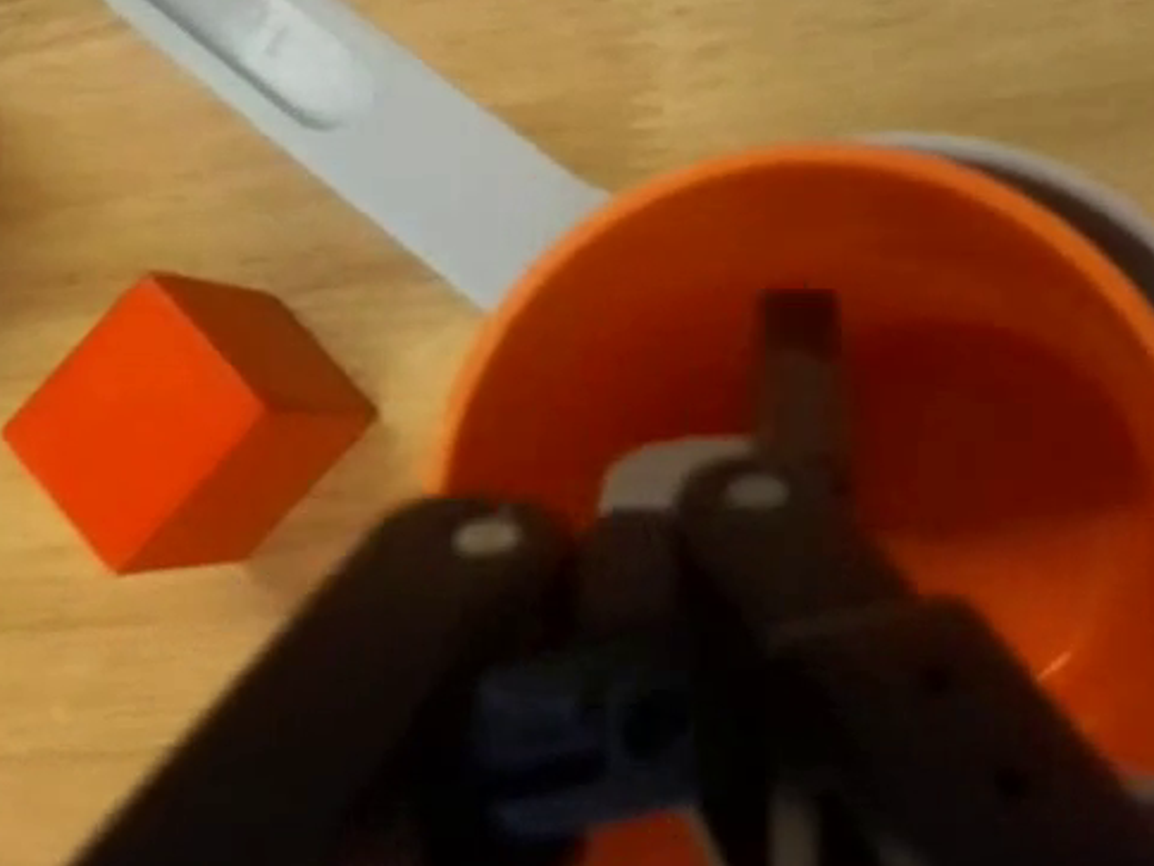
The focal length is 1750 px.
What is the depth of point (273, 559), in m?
0.266
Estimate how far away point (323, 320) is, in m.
0.270
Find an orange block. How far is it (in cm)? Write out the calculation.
Position in the image: (187, 423)
Edges: (79, 531), (294, 315)
Span in pixels = √((294 - 79)² + (531 - 315)²) = 305 px
True span ≈ 4.4 cm
Depth = focal length · true span / span in pixels = 1750 · 4.4 / 305 = 25.2 cm
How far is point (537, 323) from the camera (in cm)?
17.3
